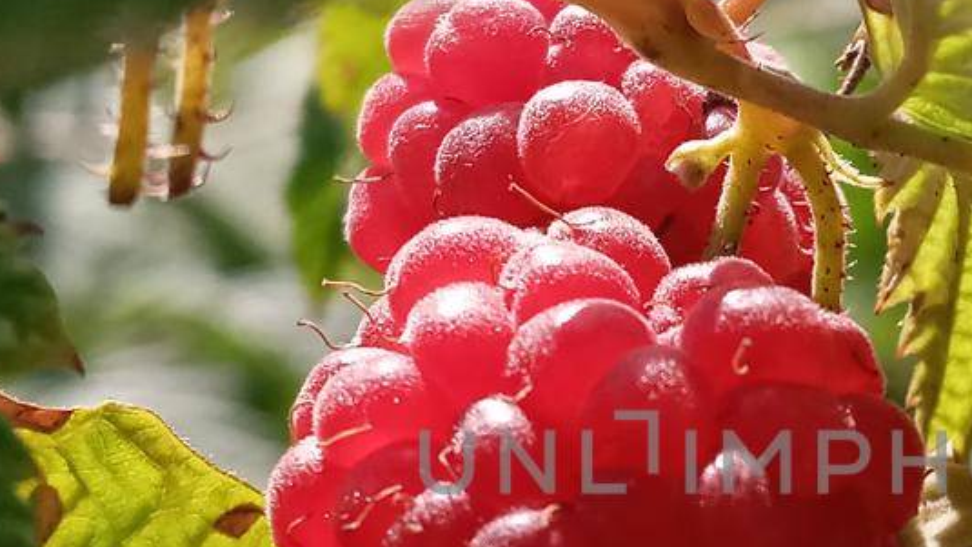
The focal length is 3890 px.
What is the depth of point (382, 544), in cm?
12.0
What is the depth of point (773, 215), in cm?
13.0
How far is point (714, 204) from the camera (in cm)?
13.1
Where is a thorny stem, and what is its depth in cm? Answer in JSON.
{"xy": [698, 49], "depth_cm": 11.8}
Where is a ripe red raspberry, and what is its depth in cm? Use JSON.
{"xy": [593, 515], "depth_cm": 11.9}
